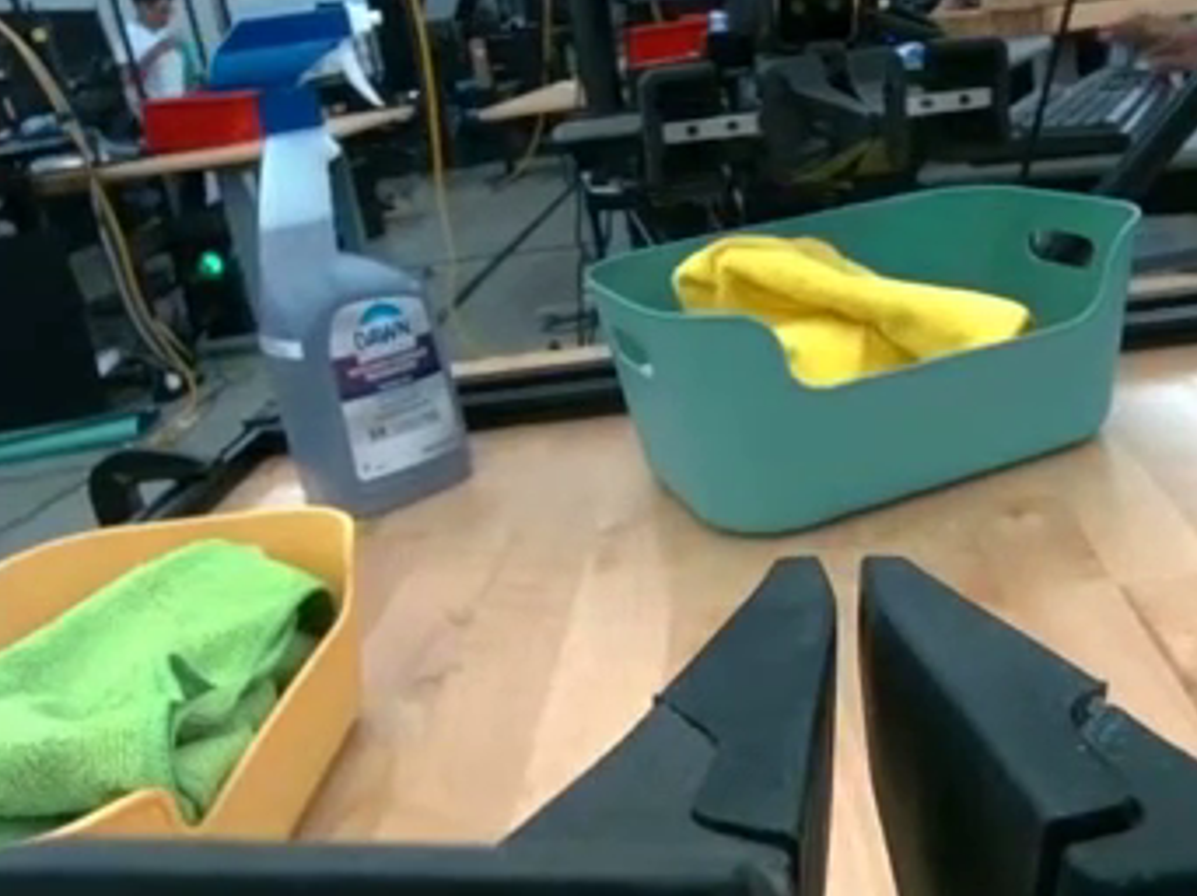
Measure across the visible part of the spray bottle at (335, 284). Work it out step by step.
Physical size ~ 28.2 cm
Edge pixels: (261, 20), (397, 505)
Apparent size = sqrt((397 - 261)**2 + (505 - 20)**2) = 504 px
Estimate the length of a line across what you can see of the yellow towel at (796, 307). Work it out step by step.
Physical size ~ 15.1 cm
Edge pixels: (677, 270), (945, 353)
Apparent size = sqrt((945 - 677)**2 + (353 - 270)**2) = 281 px
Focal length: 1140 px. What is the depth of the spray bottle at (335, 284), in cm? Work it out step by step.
Depth = focal length * physical size / apparent size = 1140 * 28.2 / 504 = 63.8 cm
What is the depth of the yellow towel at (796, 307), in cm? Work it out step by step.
Depth = focal length * physical size / apparent size = 1140 * 15.1 / 281 = 61.3 cm
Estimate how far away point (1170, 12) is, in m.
2.379
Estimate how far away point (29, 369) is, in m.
4.415
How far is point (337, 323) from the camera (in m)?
0.641
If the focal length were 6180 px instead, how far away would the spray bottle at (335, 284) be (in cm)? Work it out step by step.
Depth = focal length * physical size / apparent size = 6180 * 28.2 / 504 = 345.8 cm
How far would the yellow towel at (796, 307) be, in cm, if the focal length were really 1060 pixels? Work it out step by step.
Depth = focal length * physical size / apparent size = 1060 * 15.1 / 281 = 57.0 cm
